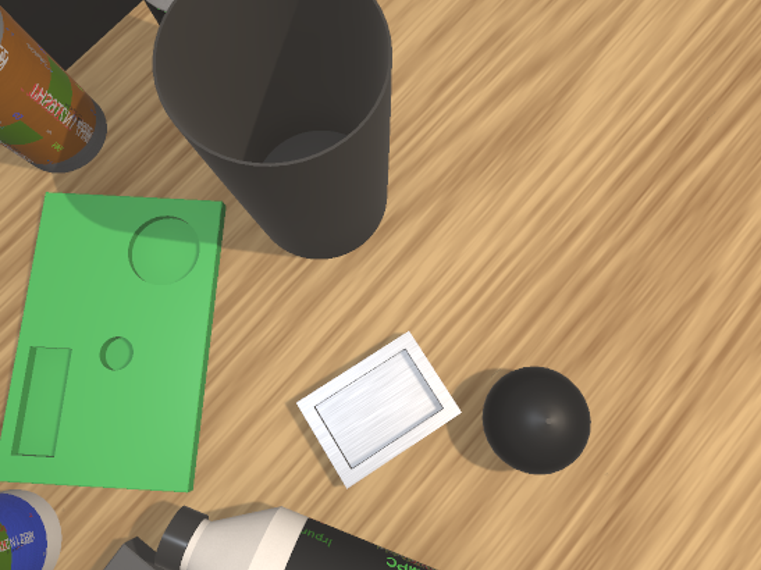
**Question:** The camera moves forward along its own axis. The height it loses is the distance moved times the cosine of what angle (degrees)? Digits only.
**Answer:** 11

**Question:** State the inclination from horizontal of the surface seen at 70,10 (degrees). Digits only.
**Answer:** 90

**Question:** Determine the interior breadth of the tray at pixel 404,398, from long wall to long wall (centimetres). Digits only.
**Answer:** 4.0

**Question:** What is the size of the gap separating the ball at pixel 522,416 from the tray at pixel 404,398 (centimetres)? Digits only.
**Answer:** 1.2

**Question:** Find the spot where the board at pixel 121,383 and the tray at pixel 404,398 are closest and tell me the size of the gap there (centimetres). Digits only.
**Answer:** 5.7

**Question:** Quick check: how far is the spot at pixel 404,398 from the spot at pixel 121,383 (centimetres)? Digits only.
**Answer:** 16.4

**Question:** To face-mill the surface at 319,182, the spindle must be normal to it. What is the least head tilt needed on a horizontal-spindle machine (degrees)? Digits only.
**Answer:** 1

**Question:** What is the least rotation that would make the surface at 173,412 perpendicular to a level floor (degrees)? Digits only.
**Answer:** 90

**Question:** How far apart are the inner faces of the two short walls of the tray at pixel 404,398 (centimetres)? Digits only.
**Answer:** 6.2

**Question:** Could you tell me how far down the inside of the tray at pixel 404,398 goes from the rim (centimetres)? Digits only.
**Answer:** 0.8

